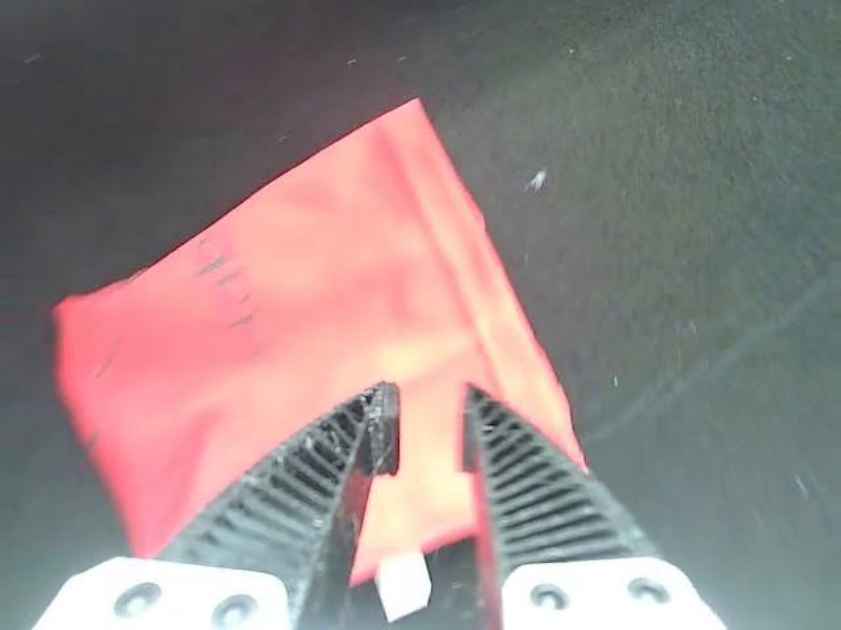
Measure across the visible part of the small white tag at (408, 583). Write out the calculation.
True span ≈ 1.8 cm
Edges: (379, 593), (429, 577)
Span in pixels = sqrt((429 - 379)^2 + (593 - 577)^2) = 52 px
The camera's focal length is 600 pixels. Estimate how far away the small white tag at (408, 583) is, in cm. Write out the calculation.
Depth = focal length * true span / span in pixels = 600 * 1.8 / 52 = 20.8 cm
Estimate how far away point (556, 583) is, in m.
0.075
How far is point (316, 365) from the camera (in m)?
0.212
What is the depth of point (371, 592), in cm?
22.4
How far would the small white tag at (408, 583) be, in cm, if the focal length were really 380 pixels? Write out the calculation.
Depth = focal length * true span / span in pixels = 380 * 1.8 / 52 = 13.2 cm
